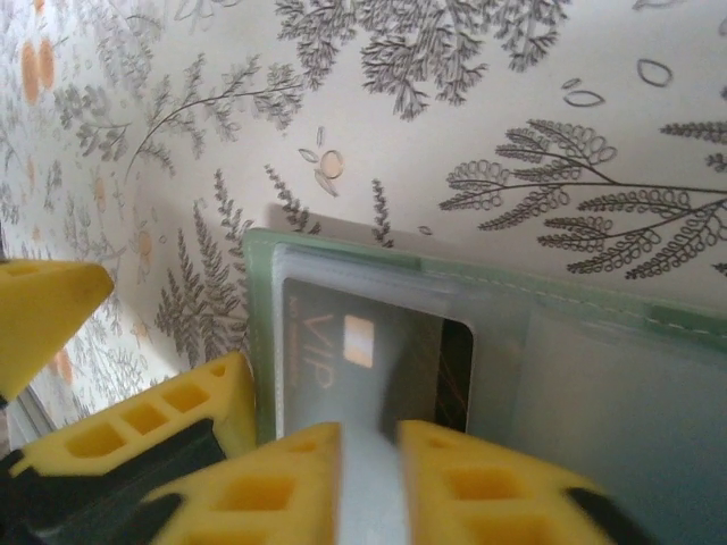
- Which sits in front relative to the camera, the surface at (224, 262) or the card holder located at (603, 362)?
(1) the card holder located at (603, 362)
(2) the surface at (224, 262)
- 1
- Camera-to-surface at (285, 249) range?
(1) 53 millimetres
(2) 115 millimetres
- 2
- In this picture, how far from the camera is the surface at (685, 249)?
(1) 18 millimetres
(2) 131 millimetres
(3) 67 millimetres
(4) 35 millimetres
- 3
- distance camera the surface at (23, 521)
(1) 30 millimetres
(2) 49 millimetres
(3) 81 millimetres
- 3
